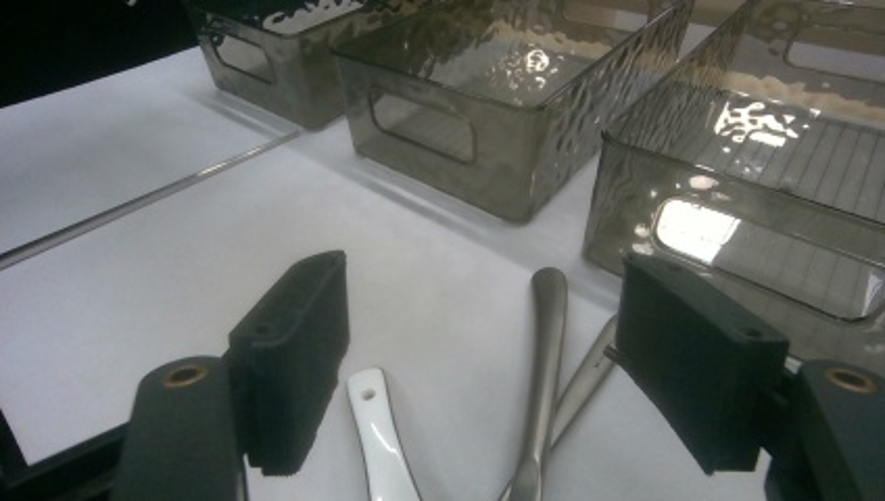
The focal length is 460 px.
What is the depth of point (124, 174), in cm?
33.9
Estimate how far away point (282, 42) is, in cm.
32.3
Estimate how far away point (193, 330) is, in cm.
23.1
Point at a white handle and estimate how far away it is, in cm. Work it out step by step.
Location: (370, 393)
Endpoints: (361, 443), (395, 434)
Size in pixels = √((395 - 361)² + (443 - 434)²) = 35 px
True size ≈ 1.4 cm
Depth = focal length · true size / size in pixels = 460 · 1.4 / 35 = 18.4 cm
